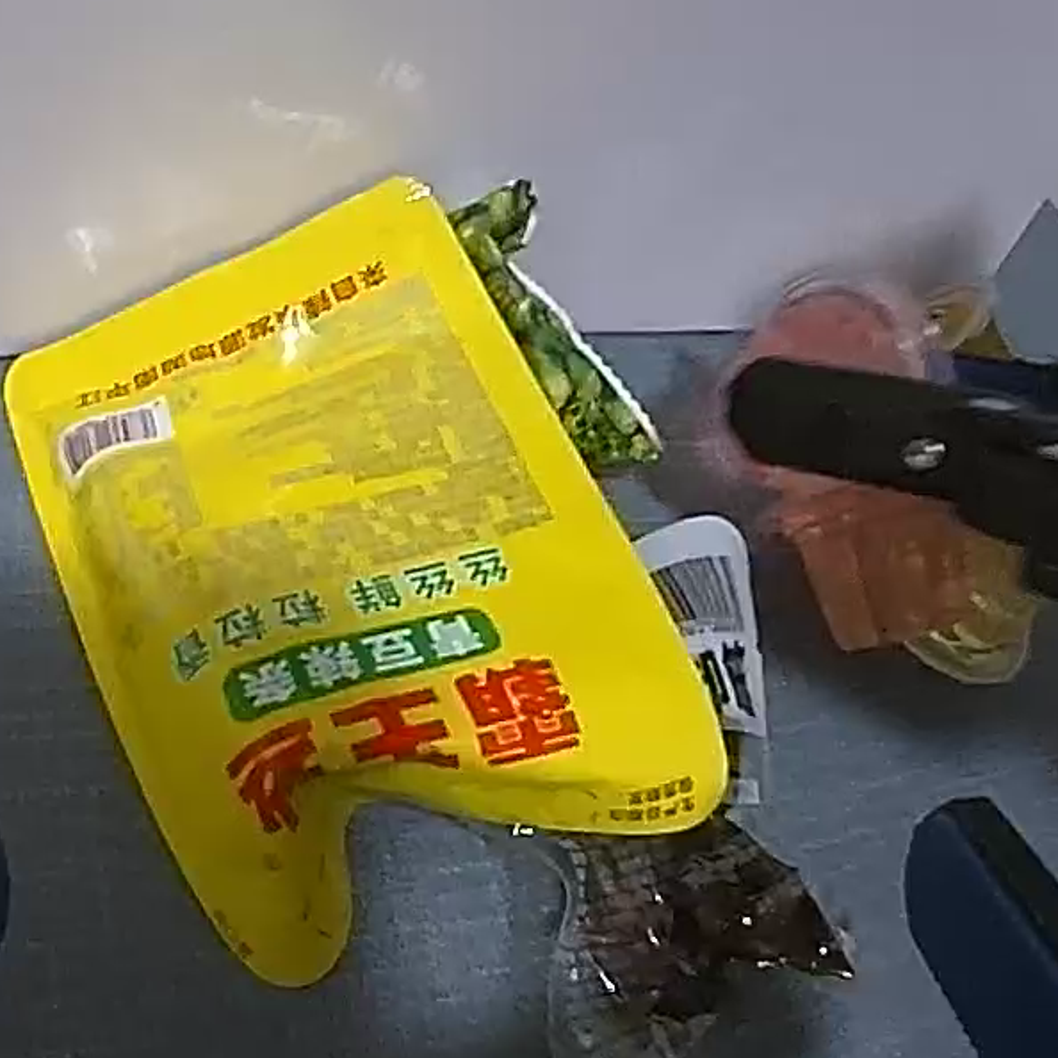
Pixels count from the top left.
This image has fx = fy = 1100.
Point to a green packet, then give the depth in m.
(576, 382), 0.20 m
If I'm looking through this camera, how far away is the dark packet in m? Roughly is fine.
~0.15 m
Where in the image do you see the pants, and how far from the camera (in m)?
not in the image
